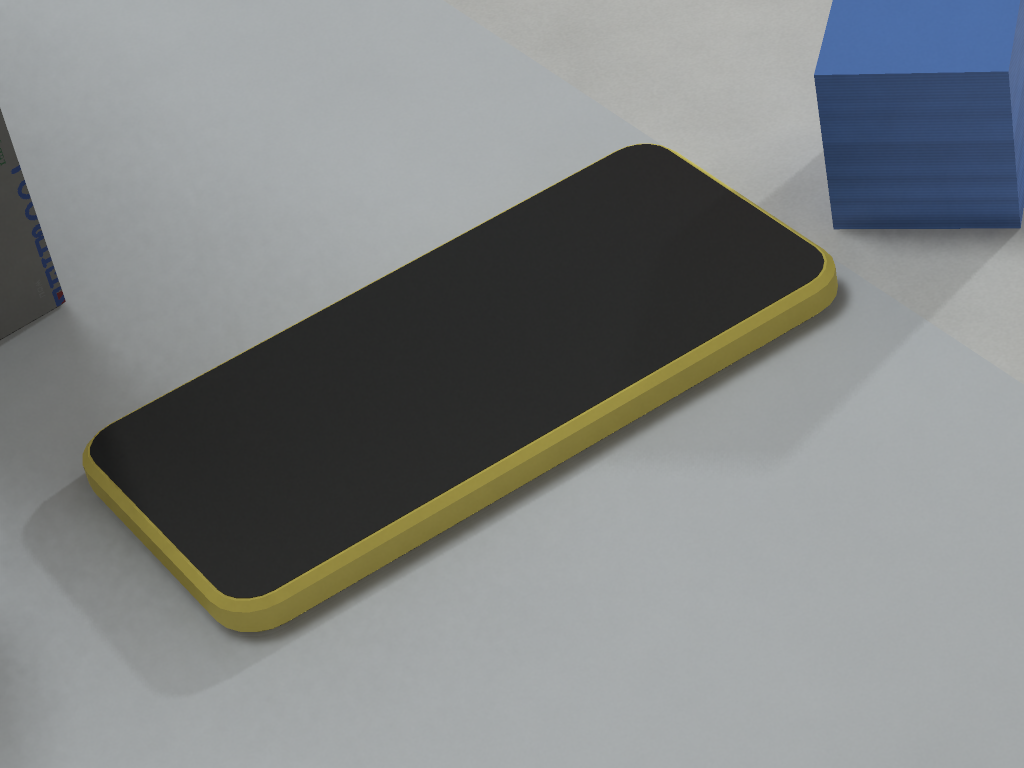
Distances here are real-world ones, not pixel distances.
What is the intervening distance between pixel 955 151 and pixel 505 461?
113mm

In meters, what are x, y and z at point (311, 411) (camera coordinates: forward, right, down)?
(0.566, -0.039, 0.005)

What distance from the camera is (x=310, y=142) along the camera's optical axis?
65.4 centimetres

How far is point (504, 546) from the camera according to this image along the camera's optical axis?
538mm

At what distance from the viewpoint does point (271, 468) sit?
0.55m

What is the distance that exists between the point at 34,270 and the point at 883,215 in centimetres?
17.8

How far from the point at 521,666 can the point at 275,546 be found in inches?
2.16

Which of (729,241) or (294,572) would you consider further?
(729,241)

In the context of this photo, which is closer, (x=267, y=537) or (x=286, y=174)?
(x=267, y=537)

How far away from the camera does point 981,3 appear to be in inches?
22.94

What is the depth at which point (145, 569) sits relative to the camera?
1.806 ft

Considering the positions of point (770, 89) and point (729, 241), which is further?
point (770, 89)

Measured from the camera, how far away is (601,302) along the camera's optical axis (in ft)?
1.89

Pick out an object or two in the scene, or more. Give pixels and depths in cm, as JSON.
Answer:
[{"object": "phone", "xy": [452, 382], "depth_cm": 56.5}]

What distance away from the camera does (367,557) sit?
0.53m

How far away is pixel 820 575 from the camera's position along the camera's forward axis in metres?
0.52

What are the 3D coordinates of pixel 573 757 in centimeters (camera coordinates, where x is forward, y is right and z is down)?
(49.4, 1.0, 6.3)

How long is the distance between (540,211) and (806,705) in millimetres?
149
